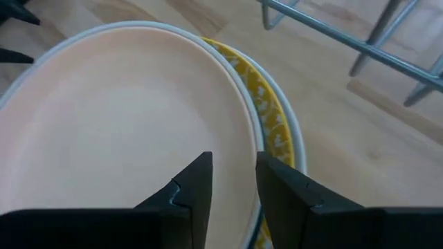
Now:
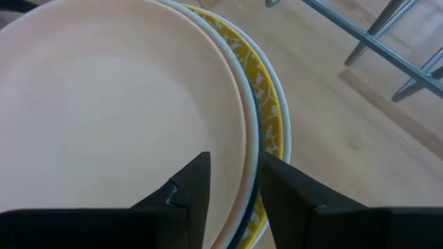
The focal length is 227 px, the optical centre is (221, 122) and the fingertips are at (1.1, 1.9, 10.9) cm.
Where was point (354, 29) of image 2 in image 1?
[352, 41]
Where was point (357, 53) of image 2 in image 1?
[360, 64]
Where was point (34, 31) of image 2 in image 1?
[55, 74]
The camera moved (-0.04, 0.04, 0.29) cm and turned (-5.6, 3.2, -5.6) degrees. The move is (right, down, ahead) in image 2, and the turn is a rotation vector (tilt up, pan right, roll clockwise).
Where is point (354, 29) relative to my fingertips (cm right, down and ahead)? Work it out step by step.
Match in image 1: (352, 41)
Lens distortion: small
Corrected for the turn = (352, 41) rotated by (5.6, -3.2, 5.6) degrees = (348, 31)
Disparity in x = 348 - 354 = -6 px, too small to triangulate
Estimated depth ≈ 10.9 cm
Right of the camera = (x - centre x) × depth / focal length = (354 - 221) × 10.9 / 227 = 6.4 cm
Down from the camera = (y - centre y) × depth / focal length = (29 - 122) × 10.9 / 227 = -4.5 cm
Offset = (right, down, depth) - fingertips = (6.4, -4.5, 10.9) - (1.1, 1.9, 10.9) = (5.3, -6.4, 0.0) cm
If I closed now, would that point be between the fingertips? no
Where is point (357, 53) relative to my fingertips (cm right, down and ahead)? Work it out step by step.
Match in image 1: (360, 64)
Lens distortion: small
Corrected for the turn = (360, 64) rotated by (5.6, -3.2, 5.6) degrees = (353, 55)
Disparity in x = 353 - 357 = -4 px, too small to triangulate
Estimated depth ≈ 18.4 cm
Right of the camera ≈ 11.2 cm
Down from the camera ≈ -5.7 cm
Offset = (right, down, depth) - fingertips = (11.2, -5.7, 18.4) - (1.1, 1.9, 10.9) = (10.1, -7.6, 7.5) cm
If I closed now, would that point be between the fingertips? no
